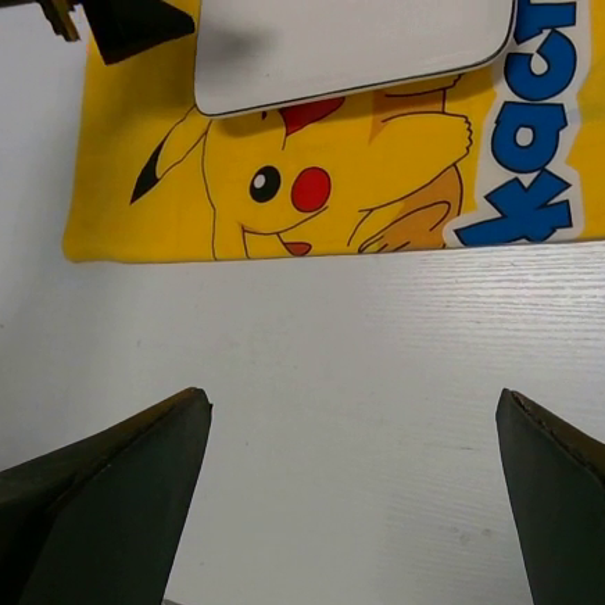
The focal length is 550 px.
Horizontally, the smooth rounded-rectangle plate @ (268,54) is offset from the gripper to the left.
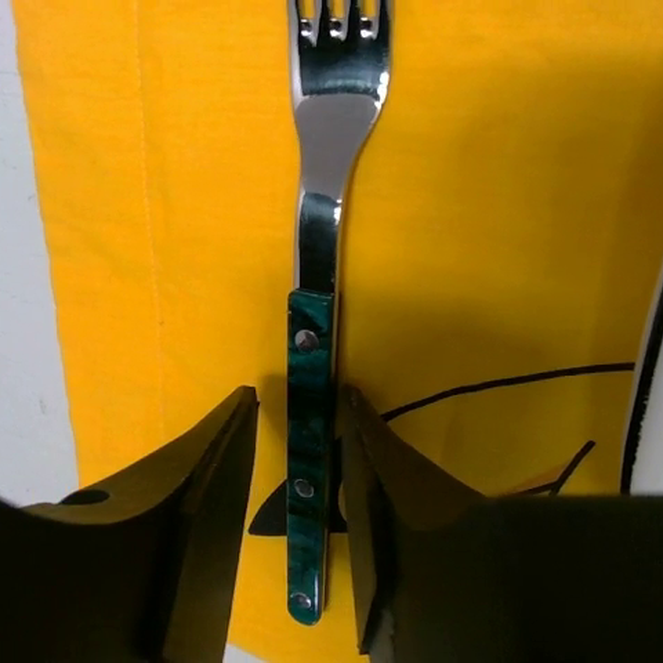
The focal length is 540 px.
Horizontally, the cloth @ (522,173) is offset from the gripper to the right.
